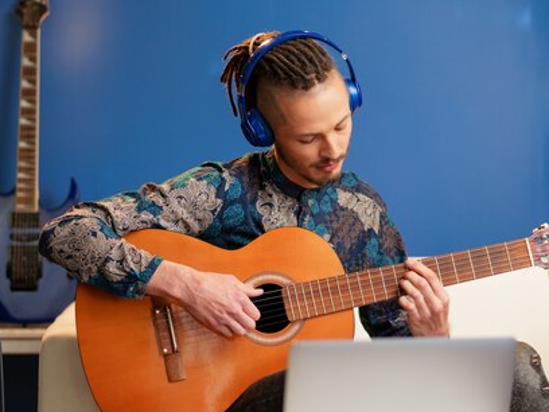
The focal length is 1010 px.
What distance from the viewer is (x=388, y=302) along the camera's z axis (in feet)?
6.06

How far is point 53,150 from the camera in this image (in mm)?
2987

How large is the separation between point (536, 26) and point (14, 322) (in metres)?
1.75

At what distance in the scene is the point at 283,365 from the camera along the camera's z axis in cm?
169

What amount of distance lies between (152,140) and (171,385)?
1.43 metres

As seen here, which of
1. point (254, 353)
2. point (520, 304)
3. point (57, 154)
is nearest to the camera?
point (254, 353)

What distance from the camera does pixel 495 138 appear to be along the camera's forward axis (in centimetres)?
300

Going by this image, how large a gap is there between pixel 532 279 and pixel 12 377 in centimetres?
154

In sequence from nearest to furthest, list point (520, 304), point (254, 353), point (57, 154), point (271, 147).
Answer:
point (254, 353), point (271, 147), point (520, 304), point (57, 154)

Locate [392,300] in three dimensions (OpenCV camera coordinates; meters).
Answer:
(0.21, 0.17, 1.84)

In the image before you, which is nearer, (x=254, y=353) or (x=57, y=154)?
(x=254, y=353)

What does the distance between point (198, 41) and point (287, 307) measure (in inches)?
58.3

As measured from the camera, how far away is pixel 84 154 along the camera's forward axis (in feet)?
9.81

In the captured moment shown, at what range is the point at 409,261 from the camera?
1736 millimetres

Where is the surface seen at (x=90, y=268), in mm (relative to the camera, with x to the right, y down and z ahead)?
(-311, 106, 1691)

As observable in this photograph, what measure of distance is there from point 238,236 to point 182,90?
1.20 metres

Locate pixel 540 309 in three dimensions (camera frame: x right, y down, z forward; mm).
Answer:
(650, 252, 2488)

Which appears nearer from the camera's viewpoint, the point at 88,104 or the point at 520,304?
the point at 520,304

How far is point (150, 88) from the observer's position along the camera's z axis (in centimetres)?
301

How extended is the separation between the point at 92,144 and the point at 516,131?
4.12 feet

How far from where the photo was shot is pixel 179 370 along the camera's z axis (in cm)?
167

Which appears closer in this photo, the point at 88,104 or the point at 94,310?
the point at 94,310

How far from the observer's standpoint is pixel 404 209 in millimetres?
2996
